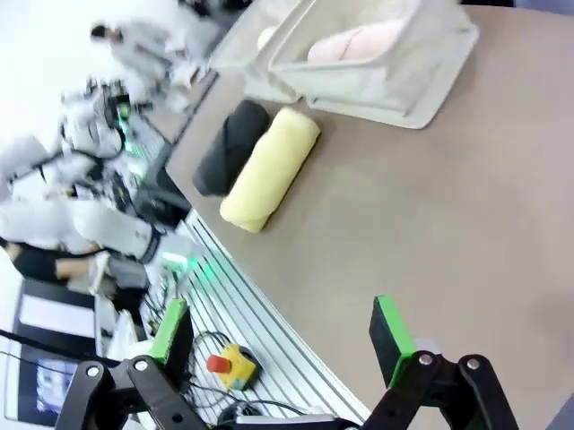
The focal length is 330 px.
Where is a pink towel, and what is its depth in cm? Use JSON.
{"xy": [365, 42], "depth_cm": 43.3}
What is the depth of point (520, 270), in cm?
25.6
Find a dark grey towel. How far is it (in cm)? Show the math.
Location: (220, 167)
Endpoints: (204, 194), (258, 104)
Size in pixels = sqrt((258 - 204)**2 + (194 - 104)**2) = 105 px
True size ~ 22.0 cm
Distance = focal length * true size / size in pixels = 330 * 22.0 / 105 = 69.1 cm
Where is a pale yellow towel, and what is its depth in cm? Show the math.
Location: (282, 150)
Endpoints: (237, 225), (302, 114)
Size in pixels = sqrt((302 - 237)**2 + (225 - 114)**2) = 129 px
True size ~ 20.9 cm
Distance = focal length * true size / size in pixels = 330 * 20.9 / 129 = 53.5 cm
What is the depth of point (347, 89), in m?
0.414
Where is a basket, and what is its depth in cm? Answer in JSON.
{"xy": [389, 82], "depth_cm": 34.1}
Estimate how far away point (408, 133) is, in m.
0.411
